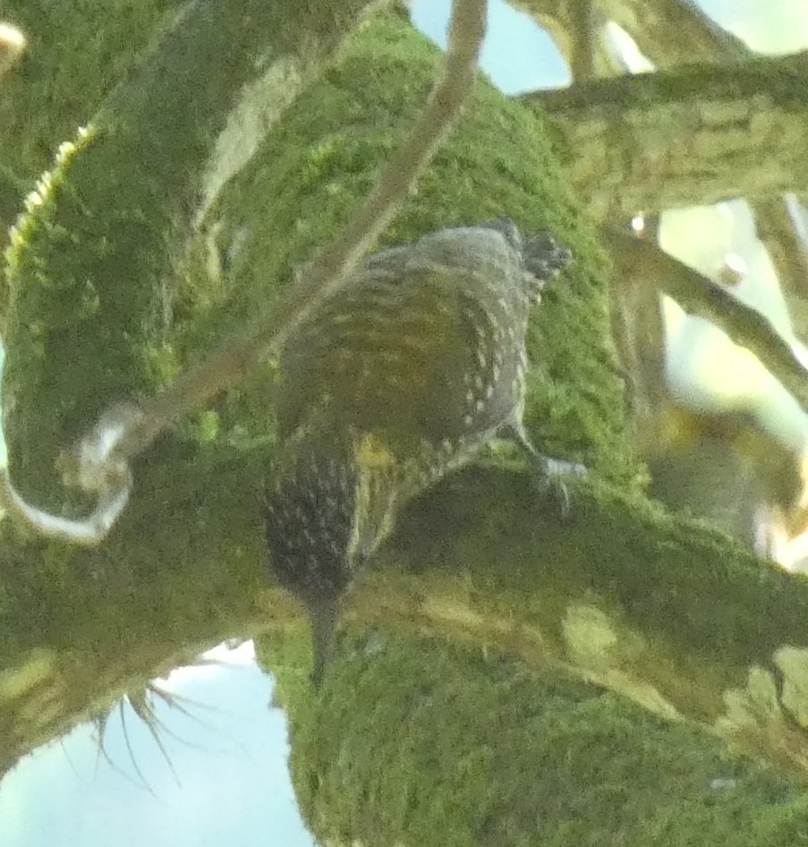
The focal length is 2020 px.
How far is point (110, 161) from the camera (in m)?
0.49
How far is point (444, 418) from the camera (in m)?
0.49
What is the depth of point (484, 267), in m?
0.54
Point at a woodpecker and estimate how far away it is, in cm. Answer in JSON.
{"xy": [396, 400], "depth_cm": 49.3}
